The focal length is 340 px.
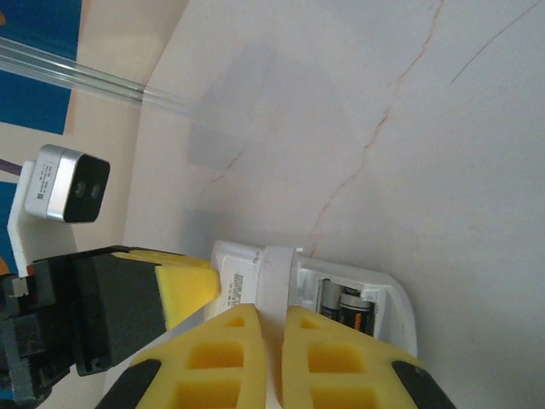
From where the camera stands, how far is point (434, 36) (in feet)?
0.38

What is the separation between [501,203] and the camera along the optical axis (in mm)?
89

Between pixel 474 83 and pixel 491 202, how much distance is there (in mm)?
37

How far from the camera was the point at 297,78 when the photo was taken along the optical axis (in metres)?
0.19

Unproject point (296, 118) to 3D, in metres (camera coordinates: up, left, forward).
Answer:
(0.047, -0.014, 0.182)

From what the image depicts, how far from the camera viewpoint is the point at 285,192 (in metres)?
0.18

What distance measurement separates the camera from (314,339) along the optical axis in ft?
0.24

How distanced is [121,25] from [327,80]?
51.9cm

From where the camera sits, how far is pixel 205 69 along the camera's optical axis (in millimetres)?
345

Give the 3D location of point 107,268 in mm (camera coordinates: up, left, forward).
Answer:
(-34, 86, 176)

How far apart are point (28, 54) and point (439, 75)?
2.469 ft

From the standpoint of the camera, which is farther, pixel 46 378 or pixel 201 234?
pixel 201 234

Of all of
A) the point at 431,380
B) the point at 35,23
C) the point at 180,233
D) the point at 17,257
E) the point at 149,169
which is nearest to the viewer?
the point at 431,380

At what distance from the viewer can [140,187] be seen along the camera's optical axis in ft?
1.84

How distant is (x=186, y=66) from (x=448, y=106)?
0.38 m

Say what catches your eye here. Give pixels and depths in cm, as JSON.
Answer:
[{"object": "small white cover", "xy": [274, 276], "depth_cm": 8.7}, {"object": "batteries", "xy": [345, 308], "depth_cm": 11.2}]

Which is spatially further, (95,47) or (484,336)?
(95,47)

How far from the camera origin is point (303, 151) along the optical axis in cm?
17.2
